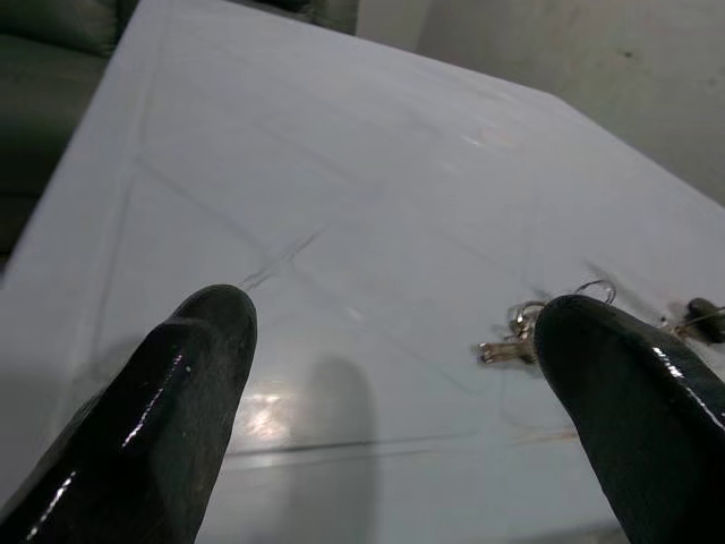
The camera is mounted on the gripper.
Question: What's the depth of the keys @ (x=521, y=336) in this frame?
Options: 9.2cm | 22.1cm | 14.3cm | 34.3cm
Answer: 22.1cm

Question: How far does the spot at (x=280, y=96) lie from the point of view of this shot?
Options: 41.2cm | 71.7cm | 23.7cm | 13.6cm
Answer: 41.2cm

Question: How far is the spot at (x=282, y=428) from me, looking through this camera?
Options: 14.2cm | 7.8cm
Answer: 14.2cm

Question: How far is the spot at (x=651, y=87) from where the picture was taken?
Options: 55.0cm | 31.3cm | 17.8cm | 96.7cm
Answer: 96.7cm

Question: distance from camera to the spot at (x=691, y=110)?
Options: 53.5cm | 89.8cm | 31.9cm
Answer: 89.8cm

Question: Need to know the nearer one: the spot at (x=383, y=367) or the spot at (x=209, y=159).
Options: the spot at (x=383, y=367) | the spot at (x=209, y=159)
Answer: the spot at (x=383, y=367)

